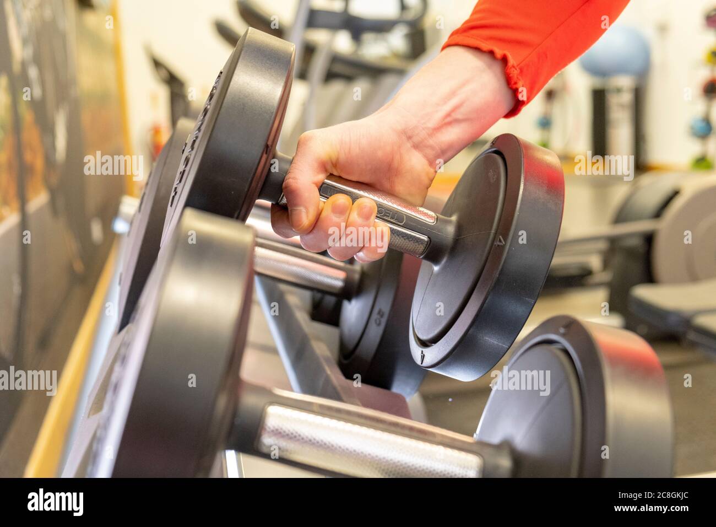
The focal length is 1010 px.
> So how long's the knurled grip located at (393, 215)? Answer in m. No need to be exact.
0.12 meters
> I'm curious how long the dumbbell located at (340, 436) is. Answer in m. No need to be exact.
0.29 meters
> depth check: the dumbbell located at (340, 436) vs the knurled grip located at (393, 215), which is farther
the knurled grip
